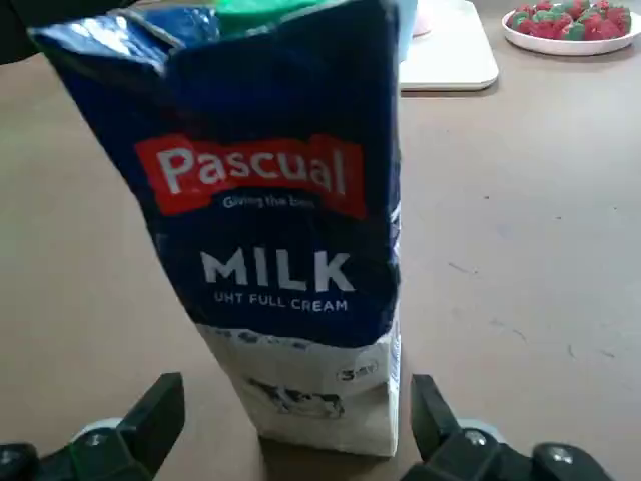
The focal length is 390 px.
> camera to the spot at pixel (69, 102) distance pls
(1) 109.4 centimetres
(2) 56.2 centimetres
2
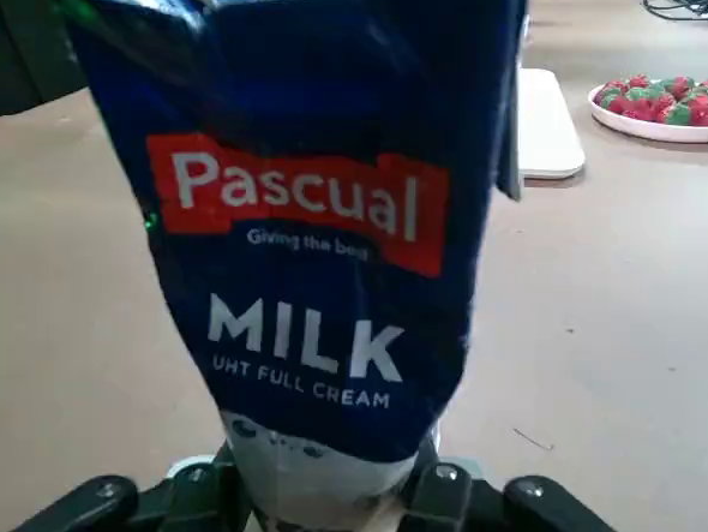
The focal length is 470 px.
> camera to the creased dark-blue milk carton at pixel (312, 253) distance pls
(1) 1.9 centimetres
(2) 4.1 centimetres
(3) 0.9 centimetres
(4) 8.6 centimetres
4
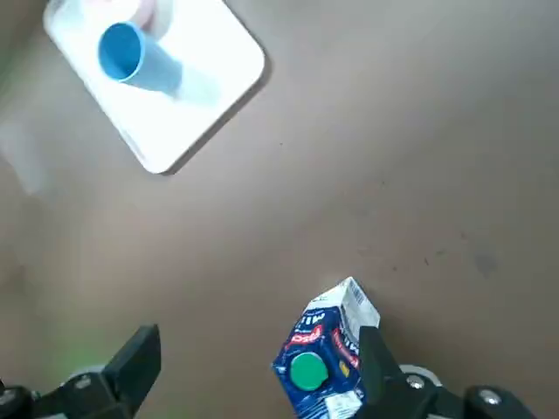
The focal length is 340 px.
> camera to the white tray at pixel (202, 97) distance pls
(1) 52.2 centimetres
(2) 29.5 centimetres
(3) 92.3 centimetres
1
